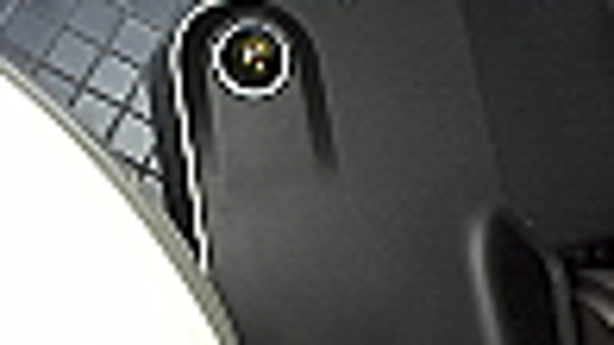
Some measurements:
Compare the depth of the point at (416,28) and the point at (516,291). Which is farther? The point at (416,28).
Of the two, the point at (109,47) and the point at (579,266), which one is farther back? The point at (109,47).
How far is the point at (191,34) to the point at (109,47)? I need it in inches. 12.2 inches.
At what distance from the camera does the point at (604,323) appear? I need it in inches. 13.1 inches.
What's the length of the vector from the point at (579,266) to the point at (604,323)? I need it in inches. 4.4 inches.
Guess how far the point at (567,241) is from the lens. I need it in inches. 17.4 inches.
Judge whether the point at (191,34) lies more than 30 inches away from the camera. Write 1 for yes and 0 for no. 0
